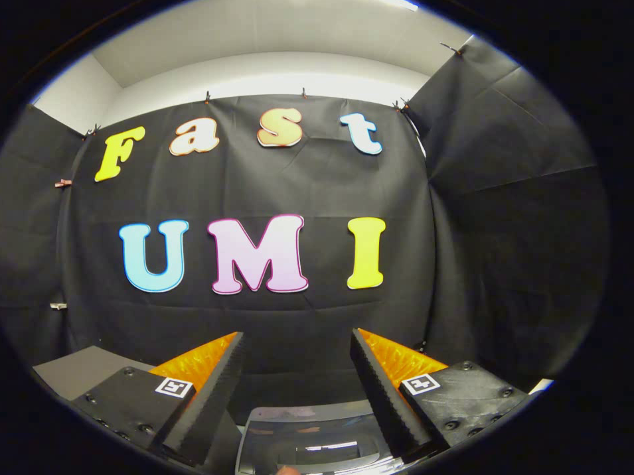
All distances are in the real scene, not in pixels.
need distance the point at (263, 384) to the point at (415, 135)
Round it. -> Approx. 150 centimetres
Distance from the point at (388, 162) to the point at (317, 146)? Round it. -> Approx. 32 centimetres
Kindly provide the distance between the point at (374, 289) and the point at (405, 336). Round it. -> Approx. 31 centimetres
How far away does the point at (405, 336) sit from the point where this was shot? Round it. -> Approx. 81 centimetres
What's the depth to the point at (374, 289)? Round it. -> Approx. 80 centimetres
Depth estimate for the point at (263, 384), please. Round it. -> Approx. 68 centimetres
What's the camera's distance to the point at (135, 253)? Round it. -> Approx. 62 centimetres
